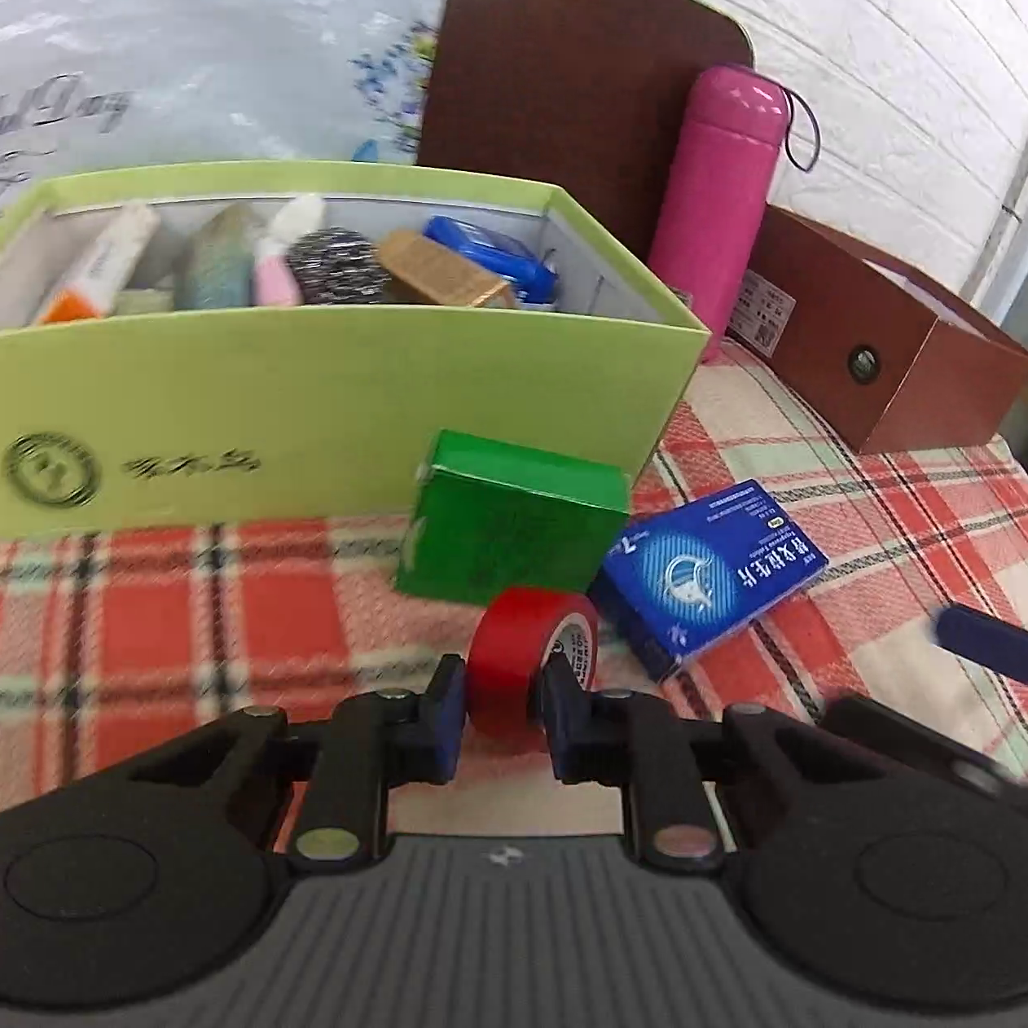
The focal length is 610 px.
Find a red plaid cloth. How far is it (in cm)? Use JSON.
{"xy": [13, 665], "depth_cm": 14.2}
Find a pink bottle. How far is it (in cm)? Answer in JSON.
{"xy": [737, 114], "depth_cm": 27.7}
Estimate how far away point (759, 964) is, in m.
0.04
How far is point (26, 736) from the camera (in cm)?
13.0
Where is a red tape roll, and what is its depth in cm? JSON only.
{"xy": [524, 625], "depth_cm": 14.1}
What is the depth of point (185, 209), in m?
0.24
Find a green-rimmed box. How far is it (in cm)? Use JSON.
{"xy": [248, 411], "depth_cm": 17.2}
